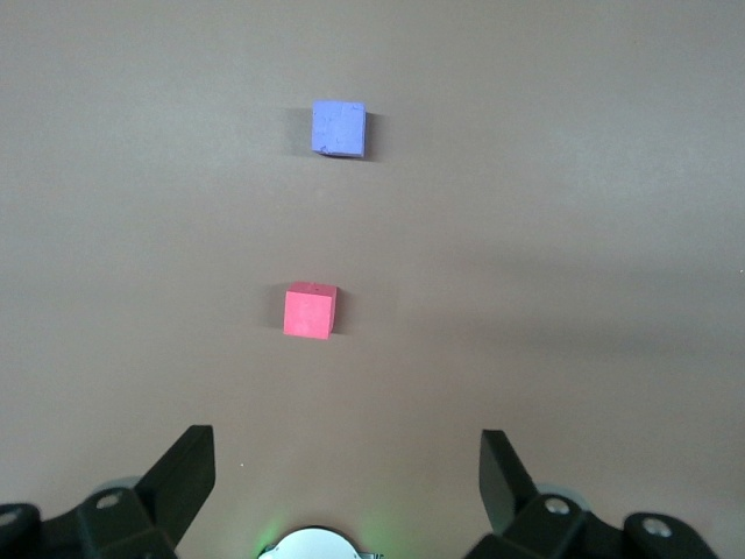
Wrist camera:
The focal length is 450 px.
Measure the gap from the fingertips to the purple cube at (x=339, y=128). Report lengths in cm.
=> 44.9 centimeters
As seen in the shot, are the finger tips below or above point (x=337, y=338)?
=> Below
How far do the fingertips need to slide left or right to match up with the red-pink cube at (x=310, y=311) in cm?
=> 7.5 centimeters left
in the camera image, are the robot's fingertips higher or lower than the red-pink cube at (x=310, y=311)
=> Lower
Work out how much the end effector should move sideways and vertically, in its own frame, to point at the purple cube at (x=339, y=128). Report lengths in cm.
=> 3.4 centimeters left, 21.4 centimeters up
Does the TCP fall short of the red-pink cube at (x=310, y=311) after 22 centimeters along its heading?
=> Yes
